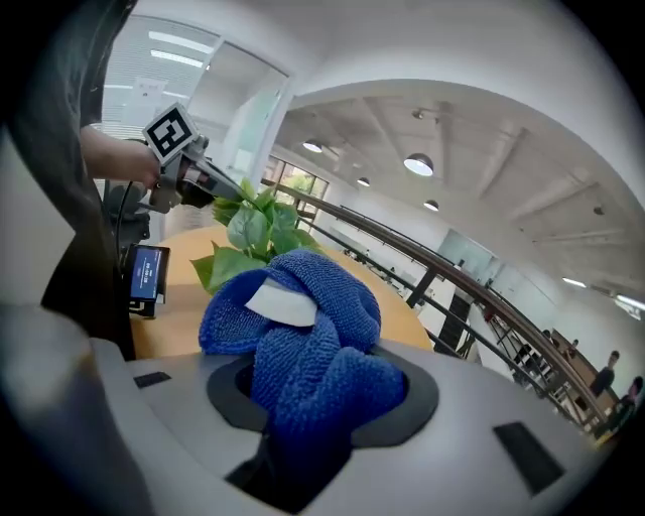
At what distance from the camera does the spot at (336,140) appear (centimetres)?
442.7 centimetres

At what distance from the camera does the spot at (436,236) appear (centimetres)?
512.3 centimetres

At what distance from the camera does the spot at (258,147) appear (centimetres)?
151.4 centimetres

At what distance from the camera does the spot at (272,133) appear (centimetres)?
148.8 centimetres

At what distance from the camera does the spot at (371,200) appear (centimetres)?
659.8 centimetres

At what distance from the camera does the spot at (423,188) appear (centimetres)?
508.3 centimetres

